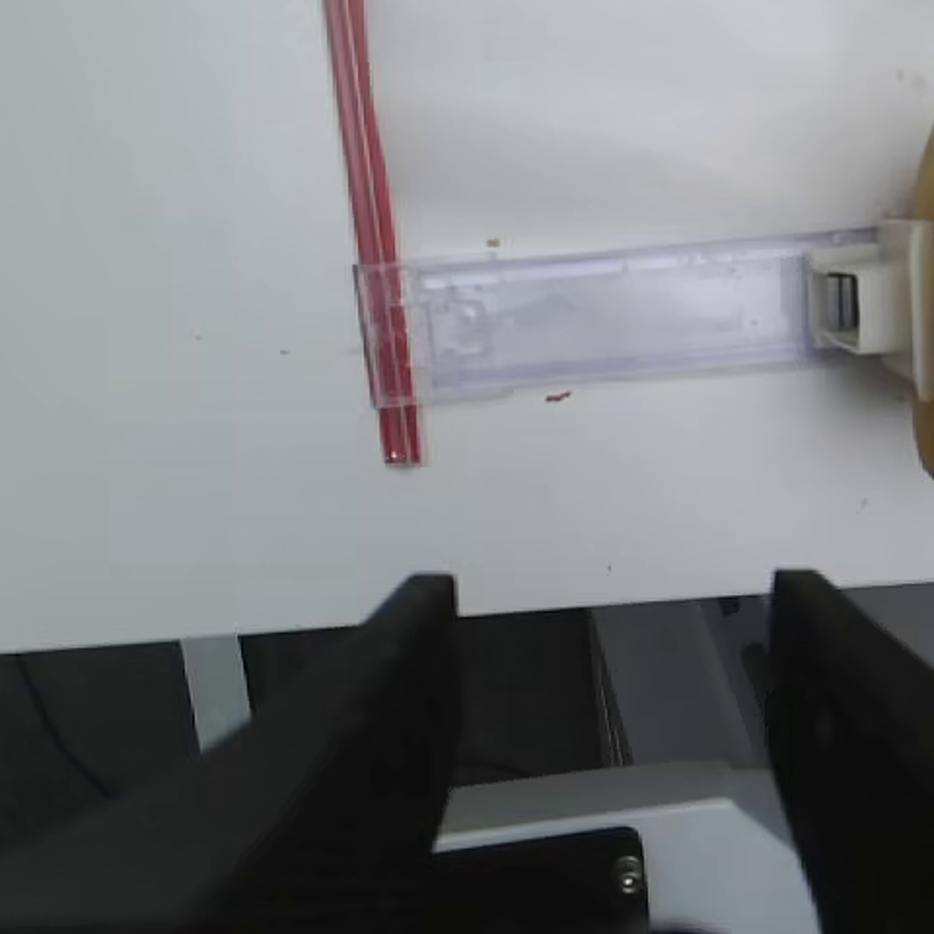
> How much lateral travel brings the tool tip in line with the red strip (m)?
left: 0.061 m
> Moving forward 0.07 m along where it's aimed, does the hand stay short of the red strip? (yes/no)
yes
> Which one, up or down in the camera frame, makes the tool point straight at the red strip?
up
